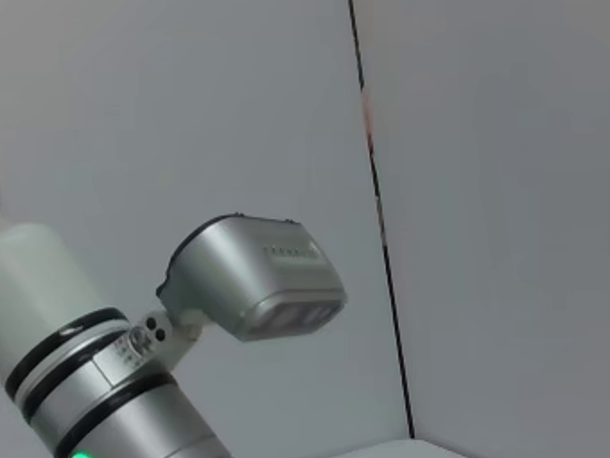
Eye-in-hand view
Operator: Please report the distance between the lens and pixel 390,49. I need it in inches.
Robot: approximately 37.1 inches
Operator: Say the depth of pixel 339,254. I need it in inches.
Robot: approximately 39.0 inches
Operator: I'd like the distance from the camera to pixel 174,422. I need it in inches.
Robot: approximately 18.3 inches
Operator: Pixel 174,422 from pixel 472,63, distance? I need it in inches.
Robot: approximately 18.1 inches
Operator: Check whether pixel 472,63 lies at a greater depth than pixel 87,406. Yes or no?
Robot: yes
Operator: Say how far pixel 339,254 is from pixel 540,446. I need it in inches.
Robot: approximately 10.2 inches
